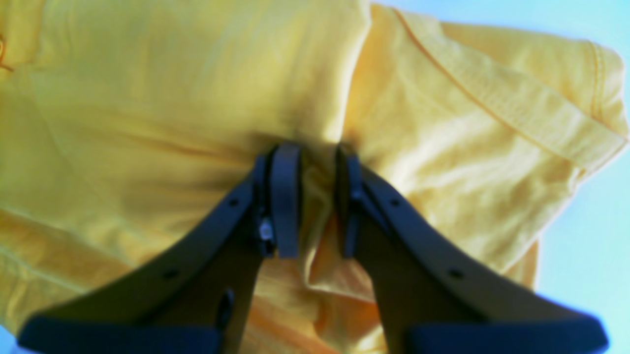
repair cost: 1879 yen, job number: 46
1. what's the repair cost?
the repair cost is 1879 yen.
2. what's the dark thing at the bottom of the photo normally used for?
gripping and picking things up
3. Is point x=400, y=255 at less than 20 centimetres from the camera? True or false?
true
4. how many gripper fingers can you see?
two
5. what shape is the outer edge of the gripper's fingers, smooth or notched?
notched, with small bumps
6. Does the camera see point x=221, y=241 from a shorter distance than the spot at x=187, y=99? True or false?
true
